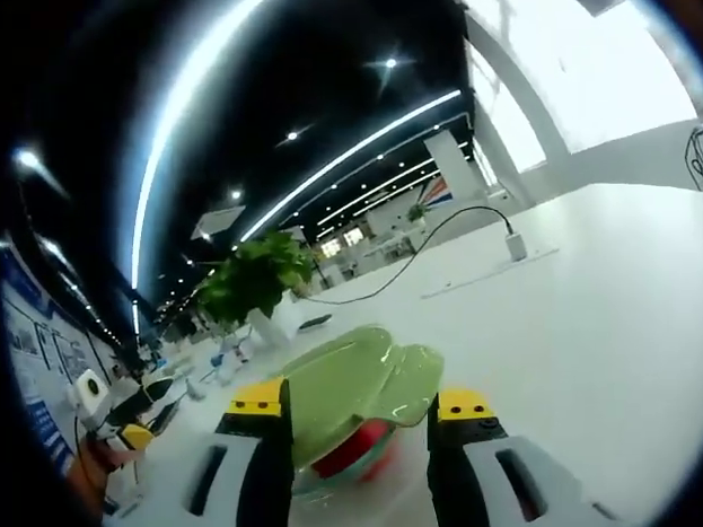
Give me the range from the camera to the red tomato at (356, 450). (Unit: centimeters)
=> 8.8 cm
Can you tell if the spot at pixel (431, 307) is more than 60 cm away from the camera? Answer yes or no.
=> no
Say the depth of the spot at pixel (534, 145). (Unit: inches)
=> 71.2 in
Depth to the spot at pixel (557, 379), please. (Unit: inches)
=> 4.5 in
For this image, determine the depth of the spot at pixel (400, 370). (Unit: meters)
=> 0.118 m
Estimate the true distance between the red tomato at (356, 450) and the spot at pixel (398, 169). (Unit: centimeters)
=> 553.7 cm
